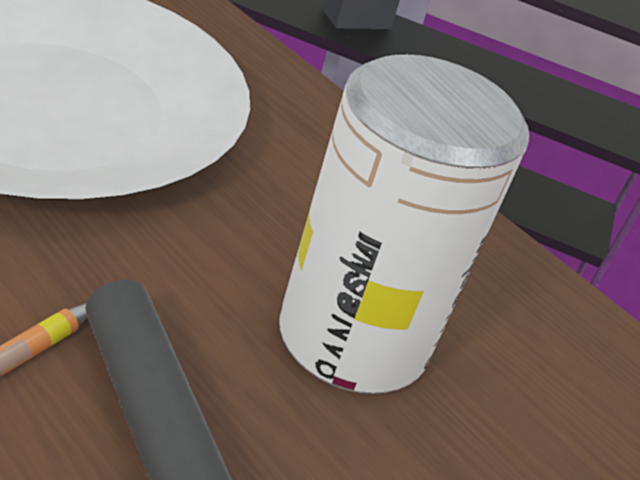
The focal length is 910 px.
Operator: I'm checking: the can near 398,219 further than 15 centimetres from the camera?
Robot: Yes.
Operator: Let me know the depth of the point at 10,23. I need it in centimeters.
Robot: 50.1 centimetres from the camera.
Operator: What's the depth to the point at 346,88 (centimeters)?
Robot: The camera is 31.1 centimetres from the point at 346,88.
